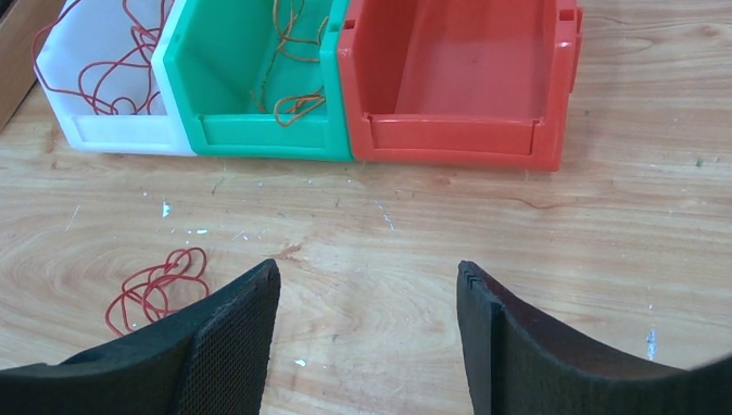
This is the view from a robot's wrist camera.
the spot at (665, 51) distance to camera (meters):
0.276
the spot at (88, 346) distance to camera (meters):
0.339
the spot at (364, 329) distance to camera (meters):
0.275
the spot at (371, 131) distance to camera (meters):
0.273
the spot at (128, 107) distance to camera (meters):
0.397
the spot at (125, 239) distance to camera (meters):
0.365
